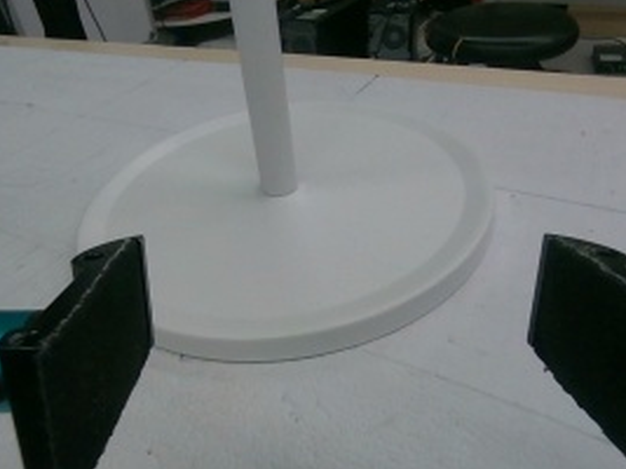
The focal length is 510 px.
proximity winner the surface at <198, 385> vs the surface at <298, 78> - the surface at <198, 385>
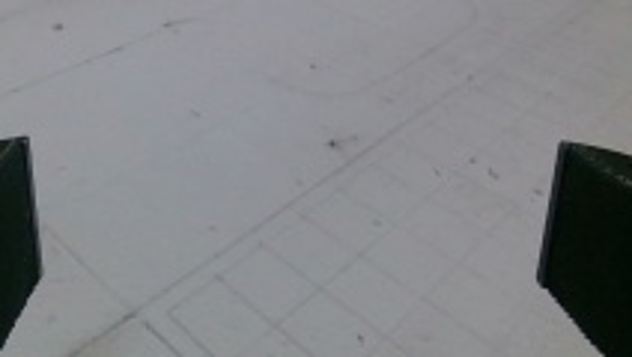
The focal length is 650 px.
proximity winner the surface at <213, 162> vs the surface at <272, 93> - the surface at <213, 162>
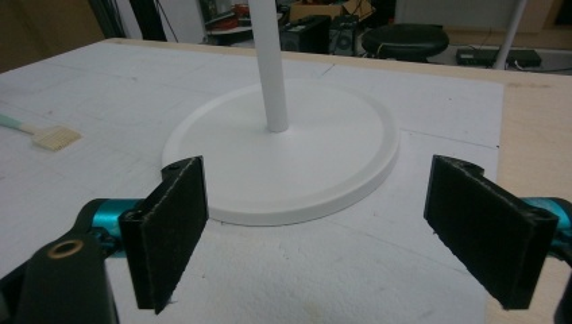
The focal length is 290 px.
proximity winner the surface at <509, 54> vs the surface at <227, 280> - the surface at <227, 280>
